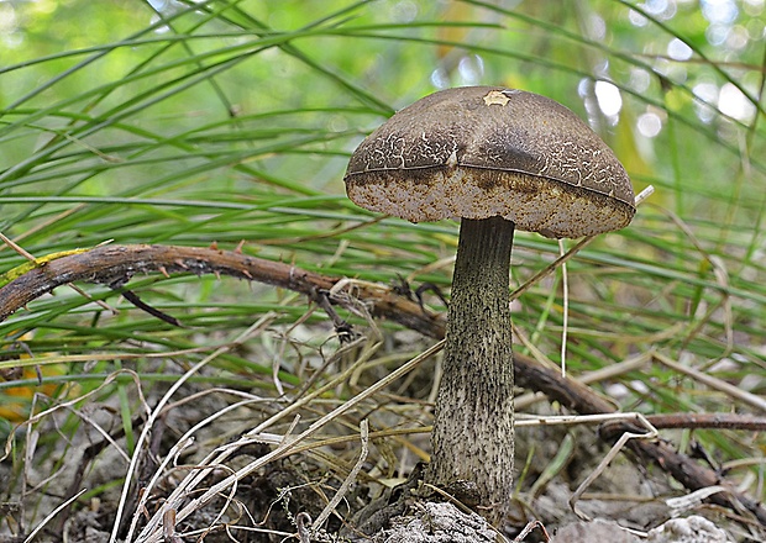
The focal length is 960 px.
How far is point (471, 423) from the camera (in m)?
0.279
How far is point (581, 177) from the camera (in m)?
0.250
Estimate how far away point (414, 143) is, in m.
0.249
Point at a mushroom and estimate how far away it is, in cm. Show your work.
Position in the image: (489, 201)
Opposite edges: (475, 505), (493, 87)
Span in pixels = sqrt((493 - 475)^2 + (505 - 87)^2) = 418 px
Real span ≈ 11.4 cm
Depth = focal length * real span / span in pixels = 960 * 11.4 / 418 = 26.2 cm
